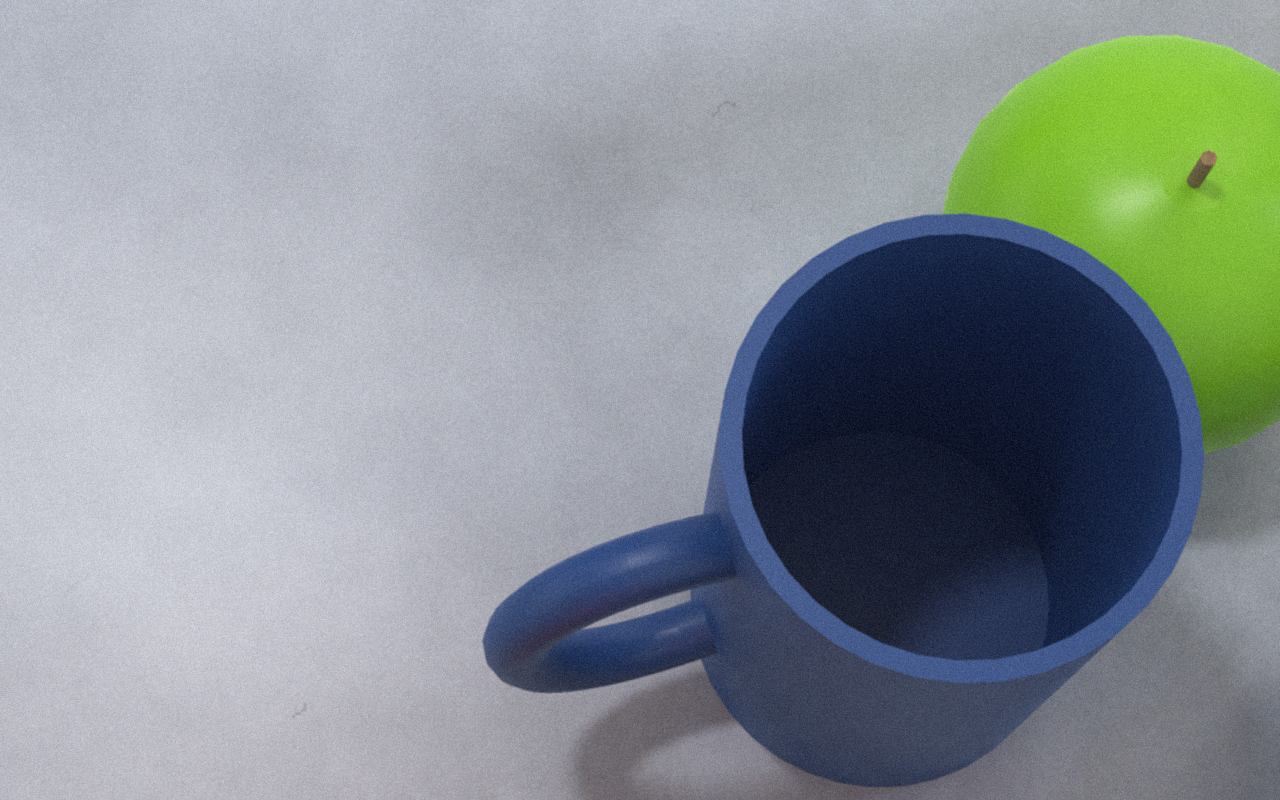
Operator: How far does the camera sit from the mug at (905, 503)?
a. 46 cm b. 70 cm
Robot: a. 46 cm
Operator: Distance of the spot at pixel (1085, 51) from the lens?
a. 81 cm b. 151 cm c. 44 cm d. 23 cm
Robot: c. 44 cm
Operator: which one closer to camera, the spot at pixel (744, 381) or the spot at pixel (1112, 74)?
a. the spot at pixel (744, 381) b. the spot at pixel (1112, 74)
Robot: a. the spot at pixel (744, 381)
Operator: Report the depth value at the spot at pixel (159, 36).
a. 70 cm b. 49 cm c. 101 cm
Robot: b. 49 cm
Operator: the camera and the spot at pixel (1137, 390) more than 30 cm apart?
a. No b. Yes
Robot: b. Yes
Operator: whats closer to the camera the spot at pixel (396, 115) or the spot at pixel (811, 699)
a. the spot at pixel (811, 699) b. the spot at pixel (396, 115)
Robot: a. the spot at pixel (811, 699)
